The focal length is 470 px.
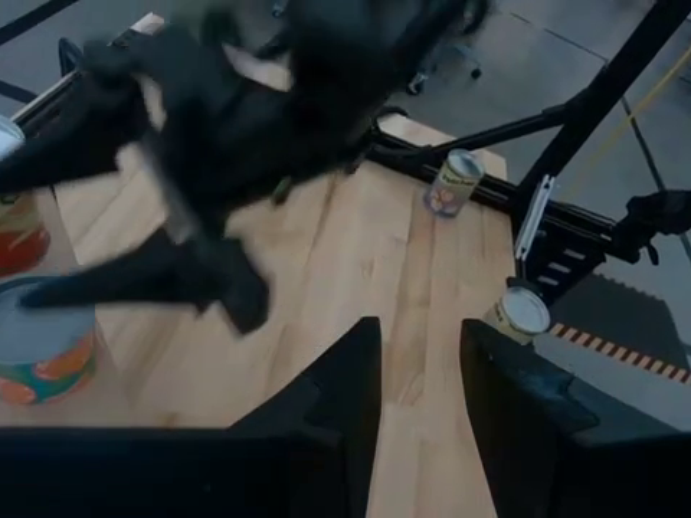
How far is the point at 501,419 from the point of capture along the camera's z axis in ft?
0.253

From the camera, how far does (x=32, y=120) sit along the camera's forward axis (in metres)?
0.634

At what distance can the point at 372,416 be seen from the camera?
0.270 ft

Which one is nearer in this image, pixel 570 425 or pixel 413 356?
pixel 570 425

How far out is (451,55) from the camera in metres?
3.511

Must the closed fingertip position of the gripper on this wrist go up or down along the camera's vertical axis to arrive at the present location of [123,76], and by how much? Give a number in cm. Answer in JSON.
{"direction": "up", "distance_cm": 11.5}

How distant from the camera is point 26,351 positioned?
0.281 meters

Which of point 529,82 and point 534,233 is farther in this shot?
point 529,82

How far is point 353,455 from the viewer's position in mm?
64

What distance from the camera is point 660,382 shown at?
2.056 metres

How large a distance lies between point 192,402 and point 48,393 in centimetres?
18.8

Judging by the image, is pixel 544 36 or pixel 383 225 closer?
pixel 383 225

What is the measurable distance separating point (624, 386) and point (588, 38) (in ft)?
13.745

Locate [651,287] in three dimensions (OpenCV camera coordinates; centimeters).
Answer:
(174.0, 16.0, 249.4)

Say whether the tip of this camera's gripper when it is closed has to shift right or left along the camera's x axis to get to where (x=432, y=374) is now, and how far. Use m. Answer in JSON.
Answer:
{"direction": "right", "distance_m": 0.093}

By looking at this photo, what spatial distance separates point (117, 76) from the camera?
0.251m

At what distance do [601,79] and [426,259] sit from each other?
37.6 centimetres

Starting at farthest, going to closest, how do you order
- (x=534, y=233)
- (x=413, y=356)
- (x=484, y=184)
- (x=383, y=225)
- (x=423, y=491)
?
(x=484, y=184) → (x=534, y=233) → (x=383, y=225) → (x=413, y=356) → (x=423, y=491)

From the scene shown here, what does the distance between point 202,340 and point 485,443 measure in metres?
0.483

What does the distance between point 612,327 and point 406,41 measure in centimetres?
230.9

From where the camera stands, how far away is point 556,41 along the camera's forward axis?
4568 mm

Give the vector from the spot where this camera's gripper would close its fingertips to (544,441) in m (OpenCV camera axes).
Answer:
(0.008, 0.005, -0.046)

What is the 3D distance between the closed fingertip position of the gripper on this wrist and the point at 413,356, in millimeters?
511

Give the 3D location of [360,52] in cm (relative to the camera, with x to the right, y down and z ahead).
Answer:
(0.7, -9.4, 21.3)

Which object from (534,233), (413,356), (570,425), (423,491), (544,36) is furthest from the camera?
(544,36)

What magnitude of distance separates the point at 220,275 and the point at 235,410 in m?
0.317

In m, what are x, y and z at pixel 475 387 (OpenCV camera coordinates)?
(0.026, 0.026, 0.091)
